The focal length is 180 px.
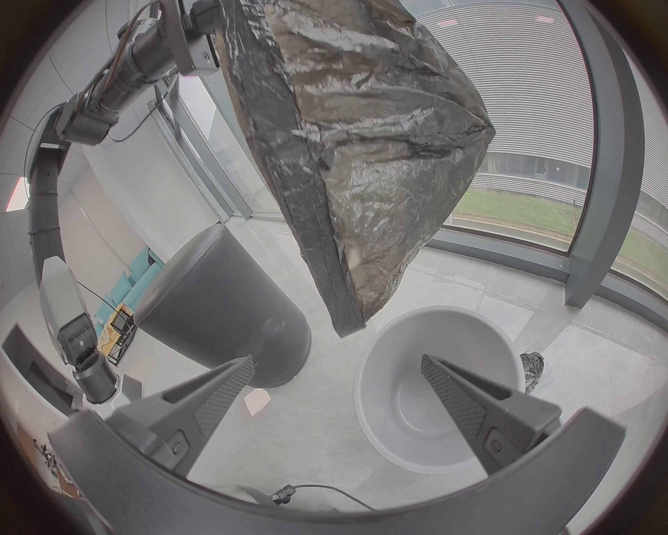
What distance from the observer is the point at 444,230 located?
62.7 cm
